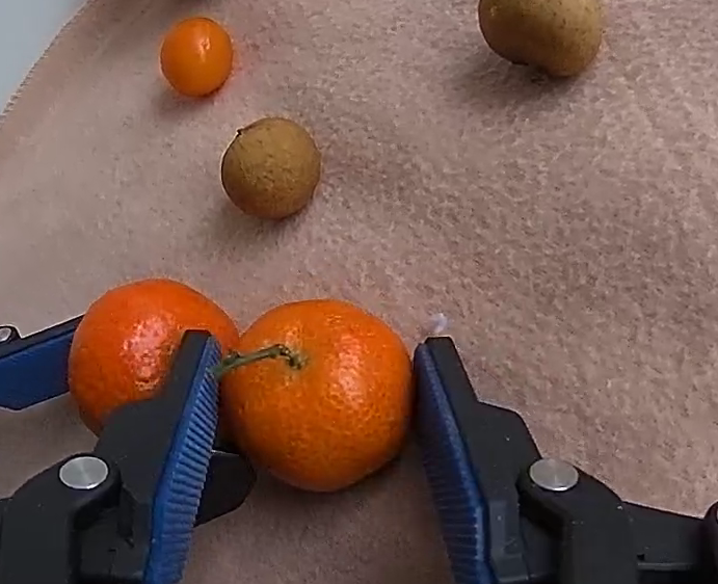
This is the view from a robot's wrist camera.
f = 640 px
Prompt: Is the point at (699, 477) nearer than 5 cm to the camera or not?
Response: No.

Prompt: Where along the depth axis is the point at (75, 11), counting from the camera? Give it in cm. Answer in a sentence.
Response: The distance between the lens and the point at (75, 11) is 25.2 cm.

Prompt: How far do you reckon the point at (363, 159) is from the point at (36, 27)? Give it in cm. Answer in a sentence.
Response: The distance from the point at (363, 159) to the point at (36, 27) is 19.0 cm.

Prompt: which one closer to camera, the point at (363, 159) or the point at (655, 557)? Answer in a sentence.
Response: Of the point at (363, 159) and the point at (655, 557), the shallower in depth is the point at (655, 557).

Prompt: What's the range from the camera to the point at (579, 176)? Give it in cm. Answer in a sentence.
Response: The point at (579, 176) sits 12.5 cm from the camera.

